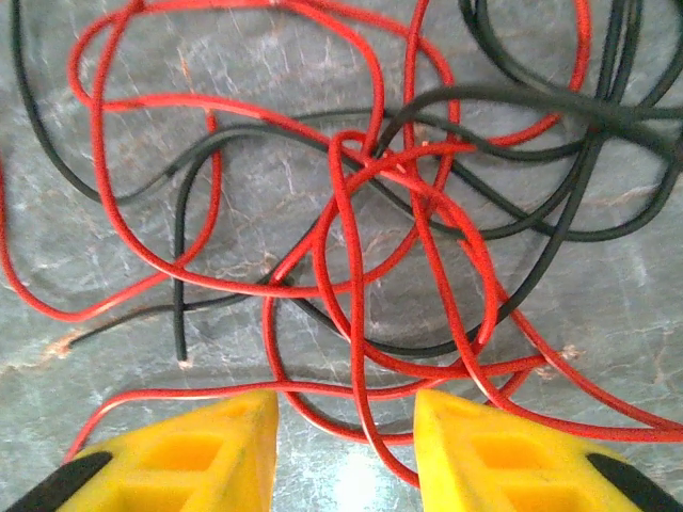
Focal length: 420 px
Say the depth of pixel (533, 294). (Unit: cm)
I'd say 12.5 cm.
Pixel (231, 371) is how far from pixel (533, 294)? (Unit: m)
roughly 0.103 m
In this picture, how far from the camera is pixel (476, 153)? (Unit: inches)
Approximately 5.0 in.
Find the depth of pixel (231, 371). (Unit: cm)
Around 14.5 cm.
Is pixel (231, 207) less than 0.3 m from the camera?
Yes
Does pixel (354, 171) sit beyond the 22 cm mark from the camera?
No
